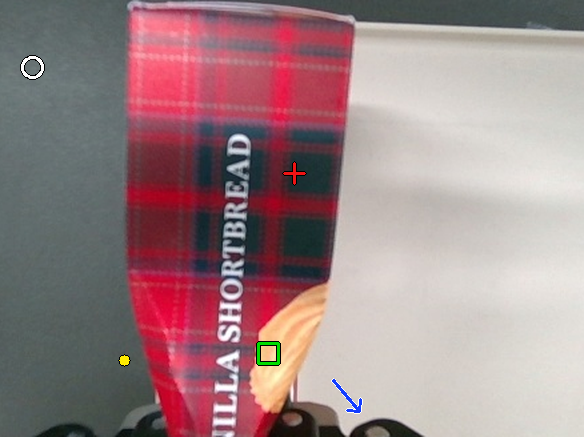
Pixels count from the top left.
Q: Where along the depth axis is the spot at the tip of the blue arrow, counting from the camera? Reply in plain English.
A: About 310 mm.
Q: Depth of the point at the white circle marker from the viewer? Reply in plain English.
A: The point at the white circle marker sits about 263 mm away.
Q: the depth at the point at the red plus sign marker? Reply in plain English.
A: 101 mm, roughly.
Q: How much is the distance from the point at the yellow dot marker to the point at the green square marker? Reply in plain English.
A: Looks like 216 mm.
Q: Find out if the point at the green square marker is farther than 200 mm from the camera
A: no
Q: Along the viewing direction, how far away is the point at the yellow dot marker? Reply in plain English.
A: Its depth is about 295 mm.
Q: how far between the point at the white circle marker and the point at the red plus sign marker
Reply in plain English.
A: I'd say 223 mm.
